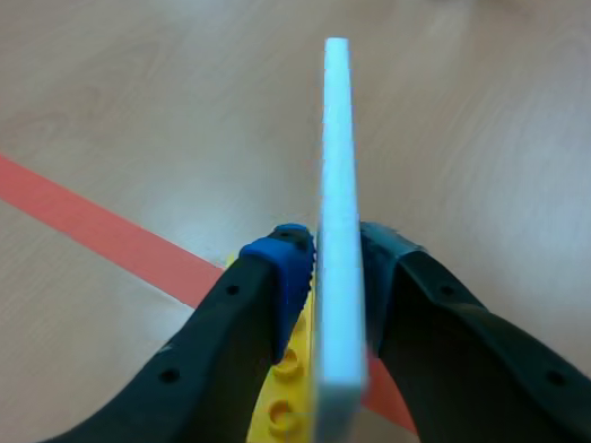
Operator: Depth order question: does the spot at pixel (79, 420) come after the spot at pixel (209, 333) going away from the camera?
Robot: yes
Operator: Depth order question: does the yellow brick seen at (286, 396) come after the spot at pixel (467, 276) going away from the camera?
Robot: no
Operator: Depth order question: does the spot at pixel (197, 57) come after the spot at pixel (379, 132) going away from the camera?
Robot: yes
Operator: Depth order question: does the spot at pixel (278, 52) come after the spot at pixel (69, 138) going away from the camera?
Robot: yes
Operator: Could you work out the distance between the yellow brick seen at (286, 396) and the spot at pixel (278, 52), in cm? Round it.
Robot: 21 cm
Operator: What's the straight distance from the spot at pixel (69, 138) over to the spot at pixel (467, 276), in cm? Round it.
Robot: 21 cm
